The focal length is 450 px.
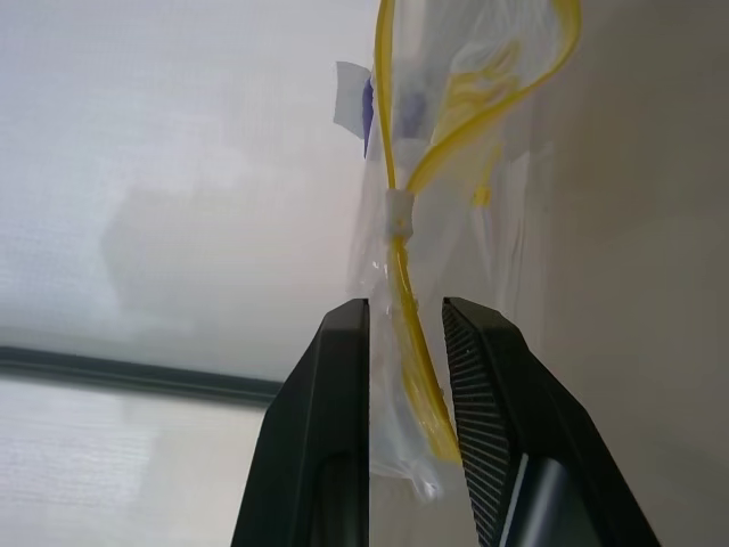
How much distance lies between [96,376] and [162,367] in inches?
4.52

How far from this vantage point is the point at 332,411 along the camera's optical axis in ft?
0.211

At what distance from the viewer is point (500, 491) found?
64 millimetres

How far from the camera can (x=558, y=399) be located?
0.068m

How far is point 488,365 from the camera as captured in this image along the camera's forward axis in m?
0.073

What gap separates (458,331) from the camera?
0.289 feet

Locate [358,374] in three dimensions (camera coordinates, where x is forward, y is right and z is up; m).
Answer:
(0.071, -0.001, -0.016)

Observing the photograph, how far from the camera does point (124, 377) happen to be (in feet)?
2.741

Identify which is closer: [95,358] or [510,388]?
[510,388]

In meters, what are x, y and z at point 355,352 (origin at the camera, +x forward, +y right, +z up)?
(0.075, -0.001, -0.013)

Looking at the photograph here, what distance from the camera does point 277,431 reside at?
0.064 metres

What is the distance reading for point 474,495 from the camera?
0.077 m

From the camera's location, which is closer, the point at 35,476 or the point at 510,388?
the point at 510,388

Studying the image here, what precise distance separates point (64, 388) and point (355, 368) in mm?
931

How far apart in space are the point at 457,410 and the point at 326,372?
0.109 feet

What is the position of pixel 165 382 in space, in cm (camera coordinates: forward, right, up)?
(84.8, -37.6, -20.2)

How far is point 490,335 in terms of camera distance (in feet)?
0.257

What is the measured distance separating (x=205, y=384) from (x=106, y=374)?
0.179m

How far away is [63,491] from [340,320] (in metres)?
0.968
